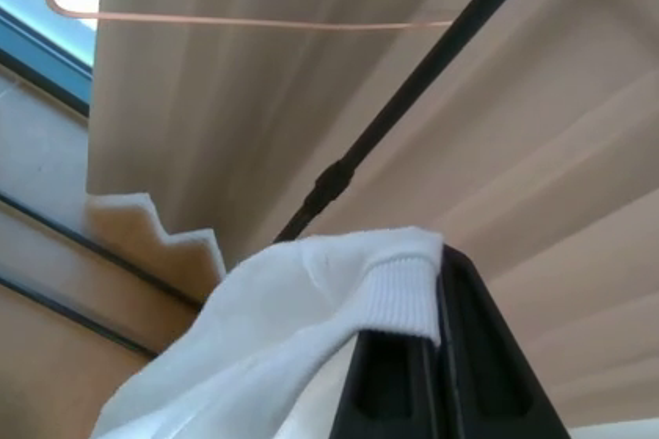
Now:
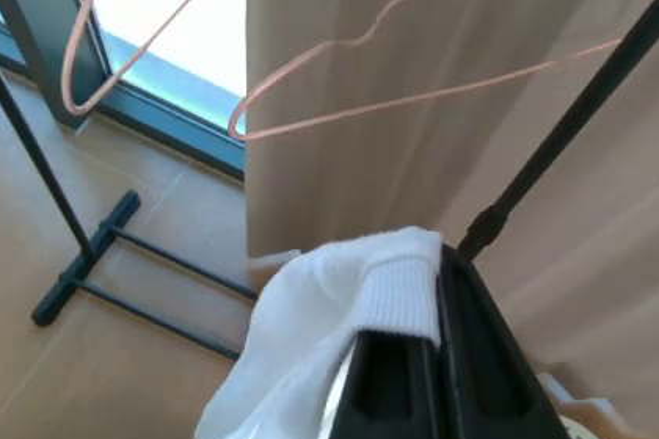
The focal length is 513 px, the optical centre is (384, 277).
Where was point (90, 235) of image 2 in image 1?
out of view
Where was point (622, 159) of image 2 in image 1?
[472, 134]
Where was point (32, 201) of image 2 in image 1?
out of view
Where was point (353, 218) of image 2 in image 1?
[208, 165]
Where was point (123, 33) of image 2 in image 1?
out of view
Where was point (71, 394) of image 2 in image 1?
out of view
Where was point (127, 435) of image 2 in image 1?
out of view
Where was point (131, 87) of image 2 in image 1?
out of view
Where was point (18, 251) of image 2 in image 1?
out of view
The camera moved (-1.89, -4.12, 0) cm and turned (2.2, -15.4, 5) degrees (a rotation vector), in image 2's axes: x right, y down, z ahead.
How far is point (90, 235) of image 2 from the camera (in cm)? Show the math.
In image 1: out of view, so can't triangulate
Estimated depth ≈ 132.2 cm
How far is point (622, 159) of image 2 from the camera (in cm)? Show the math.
In image 1: (472, 134)
Lens distortion: small
Corrected for the turn = (472, 134) rotated by (-2.2, 15.4, -5) degrees = (609, 130)
Shift in y = 130 - 159 = -29 px
Pixels from centre = 130 - 277 = -147 px
Depth = (focal length · move down - pixels from centre · move ahead) / shift = (513 · (-4.12) - (-147) · 0) / (-29) = (-2113.56 - 0) / (-29) = -2113.56 / (-29) = 72.9 cm
